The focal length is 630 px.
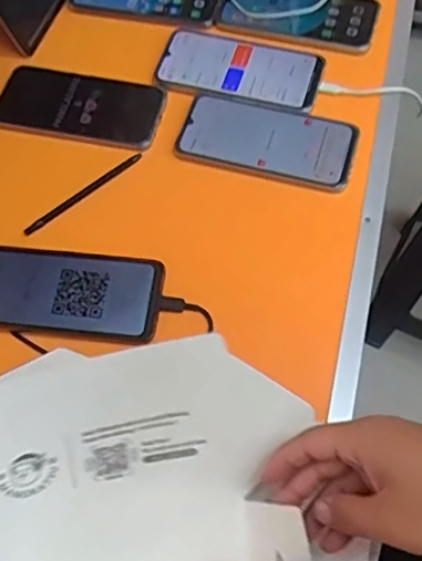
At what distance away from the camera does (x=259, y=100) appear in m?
0.637

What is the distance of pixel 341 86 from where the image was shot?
2.119ft

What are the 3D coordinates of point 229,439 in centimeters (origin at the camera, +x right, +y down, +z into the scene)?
(1.3, 11.0, 44.0)

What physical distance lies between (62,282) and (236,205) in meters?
0.173

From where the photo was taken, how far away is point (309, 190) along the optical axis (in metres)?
0.591

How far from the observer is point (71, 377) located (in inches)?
16.44

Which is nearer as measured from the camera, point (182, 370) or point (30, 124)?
point (182, 370)

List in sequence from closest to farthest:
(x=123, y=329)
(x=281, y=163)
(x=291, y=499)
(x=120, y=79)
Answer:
(x=291, y=499) → (x=123, y=329) → (x=281, y=163) → (x=120, y=79)

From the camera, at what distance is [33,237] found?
1.935ft

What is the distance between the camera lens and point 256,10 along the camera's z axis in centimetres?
69.5

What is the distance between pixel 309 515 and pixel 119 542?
0.130 m

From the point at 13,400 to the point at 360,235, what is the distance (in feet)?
1.097

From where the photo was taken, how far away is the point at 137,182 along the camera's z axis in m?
0.609

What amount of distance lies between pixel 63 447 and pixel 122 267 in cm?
18.9

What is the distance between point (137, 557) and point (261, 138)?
1.264ft

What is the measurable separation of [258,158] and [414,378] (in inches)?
34.72

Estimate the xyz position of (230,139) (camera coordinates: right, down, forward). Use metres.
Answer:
(0.019, -0.137, 0.616)

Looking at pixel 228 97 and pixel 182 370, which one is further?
pixel 228 97

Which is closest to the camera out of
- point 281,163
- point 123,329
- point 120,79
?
point 123,329

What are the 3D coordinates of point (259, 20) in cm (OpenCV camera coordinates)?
(5.4, -28.6, 69.0)

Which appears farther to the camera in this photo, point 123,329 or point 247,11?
point 247,11

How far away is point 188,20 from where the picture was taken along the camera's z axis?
70.3 centimetres

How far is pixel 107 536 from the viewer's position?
1.421 ft
